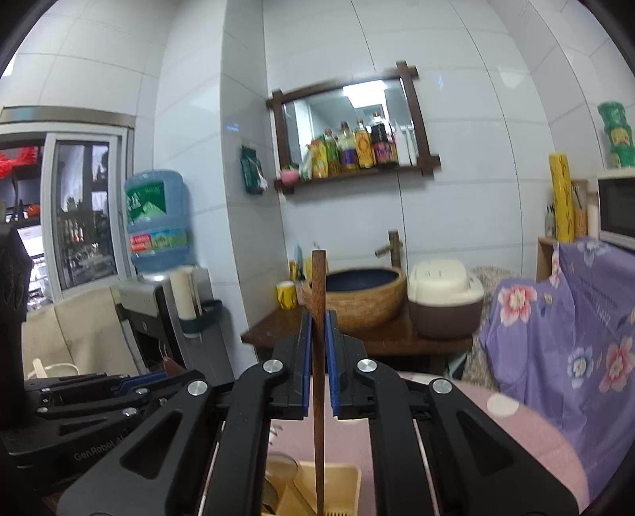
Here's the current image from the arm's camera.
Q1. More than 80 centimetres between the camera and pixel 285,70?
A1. Yes

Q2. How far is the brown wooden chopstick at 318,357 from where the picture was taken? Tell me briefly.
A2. The camera sees the brown wooden chopstick at 318,357 at a depth of 12.0 centimetres.

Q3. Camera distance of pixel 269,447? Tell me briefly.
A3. The range from the camera to pixel 269,447 is 33.4 centimetres.

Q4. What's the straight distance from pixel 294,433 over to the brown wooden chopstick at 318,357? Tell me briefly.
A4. A string stretched from pixel 294,433 to the brown wooden chopstick at 318,357 would measure 37.8 centimetres.

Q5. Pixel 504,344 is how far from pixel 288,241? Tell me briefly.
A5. Going straight from pixel 288,241 to pixel 504,344 covers 103.9 centimetres.

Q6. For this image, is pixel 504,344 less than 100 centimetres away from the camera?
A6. Yes

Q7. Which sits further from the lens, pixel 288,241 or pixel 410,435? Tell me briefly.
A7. Between pixel 288,241 and pixel 410,435, the one that lies farther from the camera is pixel 288,241.

